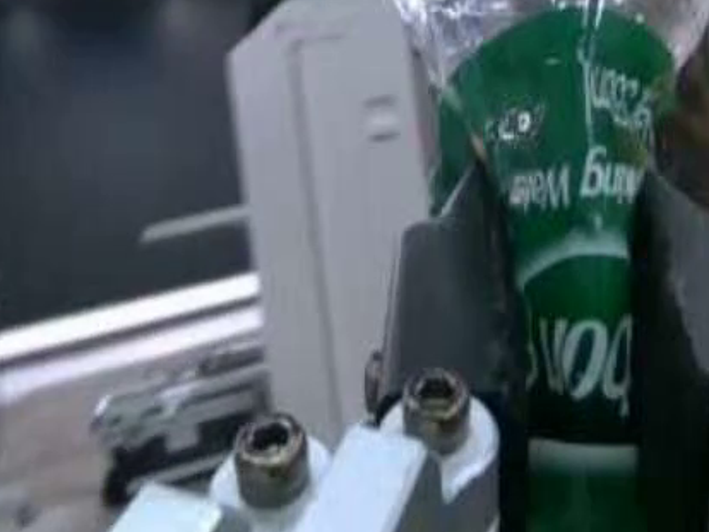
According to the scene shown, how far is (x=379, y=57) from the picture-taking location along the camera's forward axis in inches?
73.66

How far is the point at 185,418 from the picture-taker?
3259 millimetres

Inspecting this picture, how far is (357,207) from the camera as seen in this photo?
6.091 feet

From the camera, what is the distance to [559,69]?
109 millimetres

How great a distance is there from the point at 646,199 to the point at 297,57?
70.10 inches

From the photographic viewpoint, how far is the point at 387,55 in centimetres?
187.6

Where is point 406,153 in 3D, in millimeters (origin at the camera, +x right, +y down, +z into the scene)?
(126, -192, 1891)

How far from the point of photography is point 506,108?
0.369ft

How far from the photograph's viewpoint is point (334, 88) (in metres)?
1.840

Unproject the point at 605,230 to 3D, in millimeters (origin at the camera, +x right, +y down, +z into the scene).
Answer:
(33, -4, 107)

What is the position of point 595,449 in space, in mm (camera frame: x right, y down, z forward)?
(31, 18, 106)

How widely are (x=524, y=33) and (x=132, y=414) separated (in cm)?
322.2

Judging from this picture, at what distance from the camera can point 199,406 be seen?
327.1 cm

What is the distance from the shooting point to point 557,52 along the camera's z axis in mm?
109
